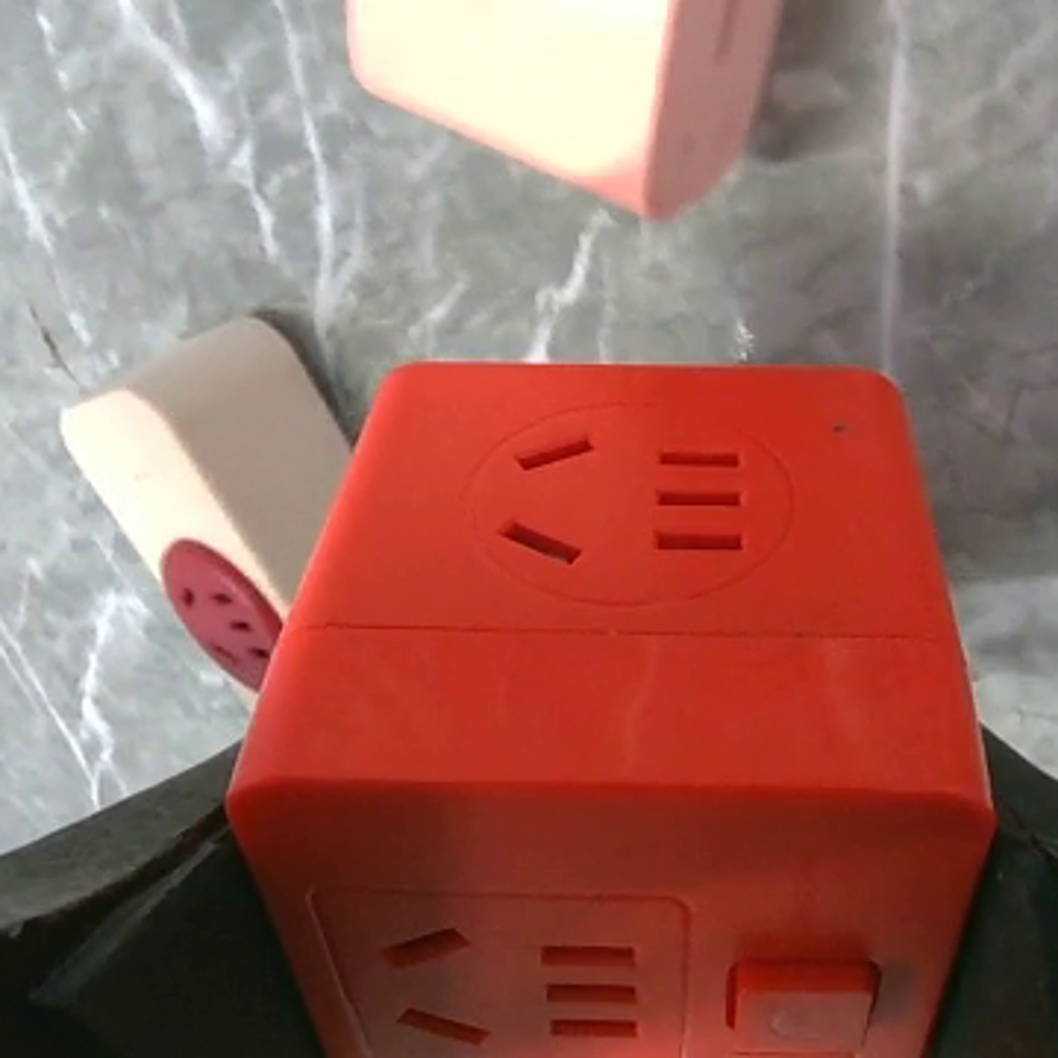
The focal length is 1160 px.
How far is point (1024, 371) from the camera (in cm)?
14.5
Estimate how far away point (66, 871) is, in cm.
8.1
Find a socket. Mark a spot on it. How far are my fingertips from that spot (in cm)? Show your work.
Where the fingertips would meet: pixel (636, 690), depth ≈ 14.9 cm
Socket: pixel (568, 7), depth ≈ 11.7 cm
Ahead = object depth − fingertip depth = 11.7 − 14.9 = -3.2 cm
Right of the fingertips ≈ -0.6 cm
Down from the fingertips ≈ -7.3 cm
Distance = √(ahead² + right² + down²) = √((-3.2)² + (-0.6)² + (-7.3)²) = 8.0 cm
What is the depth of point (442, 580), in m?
0.102
